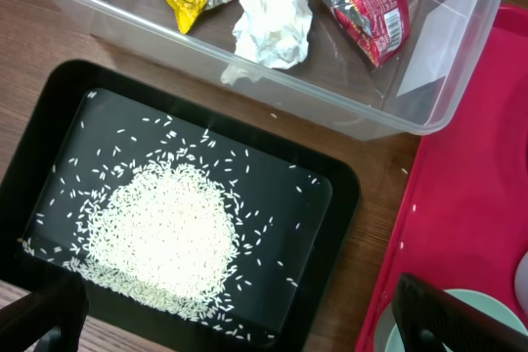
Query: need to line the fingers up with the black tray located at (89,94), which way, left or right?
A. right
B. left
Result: B
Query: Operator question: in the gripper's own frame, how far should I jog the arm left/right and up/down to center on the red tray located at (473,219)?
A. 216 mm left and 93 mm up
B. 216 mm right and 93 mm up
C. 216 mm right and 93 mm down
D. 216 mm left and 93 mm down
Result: C
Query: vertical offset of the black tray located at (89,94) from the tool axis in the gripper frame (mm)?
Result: 13 mm up
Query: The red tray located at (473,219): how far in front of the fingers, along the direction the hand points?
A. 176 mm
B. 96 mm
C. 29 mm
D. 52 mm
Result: A
